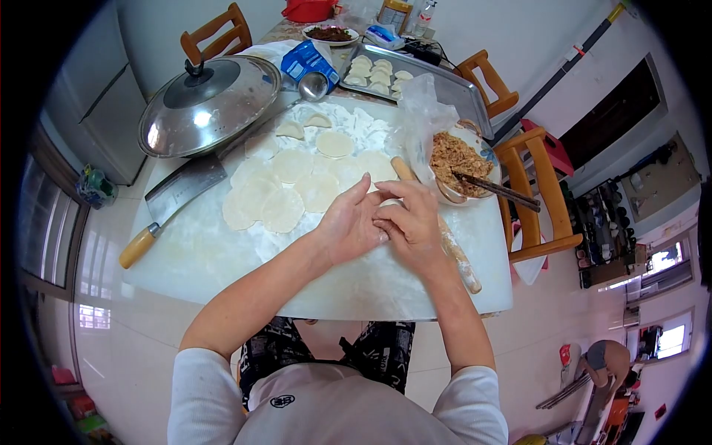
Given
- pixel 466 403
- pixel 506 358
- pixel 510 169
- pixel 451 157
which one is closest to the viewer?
pixel 466 403

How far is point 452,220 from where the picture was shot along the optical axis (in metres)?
0.417

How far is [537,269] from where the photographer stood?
113.6cm

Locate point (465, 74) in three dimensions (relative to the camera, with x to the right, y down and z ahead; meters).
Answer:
(0.474, -0.777, 0.835)

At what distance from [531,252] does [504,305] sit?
0.241m

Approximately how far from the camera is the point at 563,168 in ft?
3.636

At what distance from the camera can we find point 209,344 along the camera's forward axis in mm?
200

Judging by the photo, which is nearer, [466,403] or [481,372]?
[466,403]

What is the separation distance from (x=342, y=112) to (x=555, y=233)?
0.629m

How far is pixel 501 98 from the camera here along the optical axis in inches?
25.07

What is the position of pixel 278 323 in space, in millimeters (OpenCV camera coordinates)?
(-241, 238, 545)

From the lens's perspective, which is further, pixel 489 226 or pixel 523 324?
pixel 523 324

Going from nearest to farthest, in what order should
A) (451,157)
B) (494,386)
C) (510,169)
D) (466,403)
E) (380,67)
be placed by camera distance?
(466,403), (494,386), (451,157), (380,67), (510,169)

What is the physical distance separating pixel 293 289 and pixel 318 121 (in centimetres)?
32.4

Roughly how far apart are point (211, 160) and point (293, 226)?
0.211m

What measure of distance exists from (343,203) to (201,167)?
288 millimetres

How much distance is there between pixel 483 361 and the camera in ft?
0.968

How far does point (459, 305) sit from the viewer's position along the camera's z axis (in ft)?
1.015

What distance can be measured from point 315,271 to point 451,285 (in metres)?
0.192

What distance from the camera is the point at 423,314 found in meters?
0.344

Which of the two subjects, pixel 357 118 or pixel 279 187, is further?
pixel 357 118

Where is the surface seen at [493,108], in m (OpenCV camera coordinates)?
(0.466, -0.471, 0.663)

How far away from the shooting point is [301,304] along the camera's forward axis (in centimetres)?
30.3
